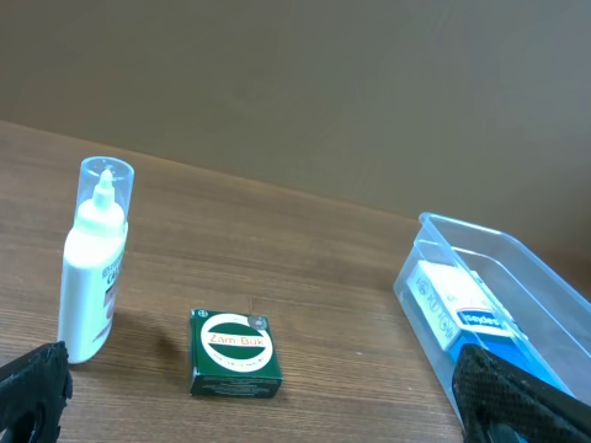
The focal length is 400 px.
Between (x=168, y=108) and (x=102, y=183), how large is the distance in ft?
1.268

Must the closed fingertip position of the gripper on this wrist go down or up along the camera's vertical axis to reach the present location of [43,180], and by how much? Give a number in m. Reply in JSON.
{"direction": "up", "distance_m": 0.082}

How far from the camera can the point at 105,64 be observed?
1.701ft

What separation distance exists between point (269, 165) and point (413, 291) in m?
0.295

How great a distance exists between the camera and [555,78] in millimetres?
614

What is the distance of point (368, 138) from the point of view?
625 millimetres

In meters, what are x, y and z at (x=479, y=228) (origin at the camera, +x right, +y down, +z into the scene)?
(0.213, 0.008, 0.480)

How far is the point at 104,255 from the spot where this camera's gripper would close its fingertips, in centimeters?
16.3

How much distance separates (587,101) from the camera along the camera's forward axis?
63.9 centimetres

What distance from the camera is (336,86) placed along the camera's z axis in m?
0.578

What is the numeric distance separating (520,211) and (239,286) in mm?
569

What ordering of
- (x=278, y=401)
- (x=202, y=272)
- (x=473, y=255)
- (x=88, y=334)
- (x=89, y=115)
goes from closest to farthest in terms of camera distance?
(x=88, y=334), (x=278, y=401), (x=202, y=272), (x=473, y=255), (x=89, y=115)

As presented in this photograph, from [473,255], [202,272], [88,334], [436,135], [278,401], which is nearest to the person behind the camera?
[88,334]

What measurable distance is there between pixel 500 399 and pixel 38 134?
62.1 cm

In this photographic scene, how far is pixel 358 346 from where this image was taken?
38.1 cm

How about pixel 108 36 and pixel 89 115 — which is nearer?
pixel 108 36

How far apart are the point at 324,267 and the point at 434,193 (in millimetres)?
307

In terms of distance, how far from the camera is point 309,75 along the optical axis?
1.851ft

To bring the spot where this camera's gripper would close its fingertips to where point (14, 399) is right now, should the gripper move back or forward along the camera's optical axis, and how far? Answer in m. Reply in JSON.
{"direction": "back", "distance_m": 0.024}

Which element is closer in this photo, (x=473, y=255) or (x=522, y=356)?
(x=522, y=356)

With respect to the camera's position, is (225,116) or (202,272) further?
(225,116)

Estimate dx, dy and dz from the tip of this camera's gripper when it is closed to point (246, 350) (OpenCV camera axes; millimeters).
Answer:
(-28, 61, 197)

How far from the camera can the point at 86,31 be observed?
0.495 meters

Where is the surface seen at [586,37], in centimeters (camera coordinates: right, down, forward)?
(40.7, -25.8, 58.9)

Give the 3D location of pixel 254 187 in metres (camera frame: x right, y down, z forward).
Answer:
(-0.064, -0.052, 0.610)

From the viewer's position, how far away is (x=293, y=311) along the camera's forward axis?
39.1 centimetres

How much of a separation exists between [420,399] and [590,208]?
0.604 meters
